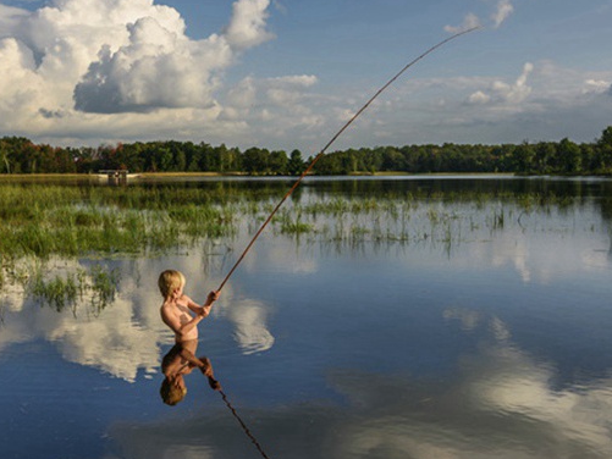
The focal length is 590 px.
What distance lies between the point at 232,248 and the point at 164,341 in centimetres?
1258

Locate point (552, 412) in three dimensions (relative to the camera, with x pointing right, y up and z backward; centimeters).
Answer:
(335, -248, -829)

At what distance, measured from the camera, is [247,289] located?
16.4 metres

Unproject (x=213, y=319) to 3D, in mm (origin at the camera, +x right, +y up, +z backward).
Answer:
(-2046, -1972, -13019)

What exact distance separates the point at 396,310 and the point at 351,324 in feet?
5.63

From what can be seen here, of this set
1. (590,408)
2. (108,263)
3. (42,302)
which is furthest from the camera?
(108,263)

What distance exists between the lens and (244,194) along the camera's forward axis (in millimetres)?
55622

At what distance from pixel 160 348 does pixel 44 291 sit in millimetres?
6262

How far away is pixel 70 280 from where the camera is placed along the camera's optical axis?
15808mm

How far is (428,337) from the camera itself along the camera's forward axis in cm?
1196

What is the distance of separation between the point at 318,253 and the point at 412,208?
20.2 metres

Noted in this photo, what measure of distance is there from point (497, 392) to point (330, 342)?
3.49m

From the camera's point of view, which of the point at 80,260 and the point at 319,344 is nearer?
the point at 319,344

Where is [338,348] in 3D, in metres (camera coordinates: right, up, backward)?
(0.60, -2.21, -11.12)

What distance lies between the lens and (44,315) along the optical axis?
1326 centimetres

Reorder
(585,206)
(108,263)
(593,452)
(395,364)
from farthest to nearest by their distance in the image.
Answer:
(585,206) > (108,263) > (395,364) > (593,452)

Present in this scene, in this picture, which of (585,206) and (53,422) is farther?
(585,206)

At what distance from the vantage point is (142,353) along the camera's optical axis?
10.5 meters

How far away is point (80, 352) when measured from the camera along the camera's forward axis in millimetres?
10588

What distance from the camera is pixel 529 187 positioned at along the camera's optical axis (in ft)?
264

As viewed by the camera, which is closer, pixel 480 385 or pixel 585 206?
pixel 480 385

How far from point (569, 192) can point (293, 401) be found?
64.7m

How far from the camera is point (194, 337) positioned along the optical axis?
10642 mm
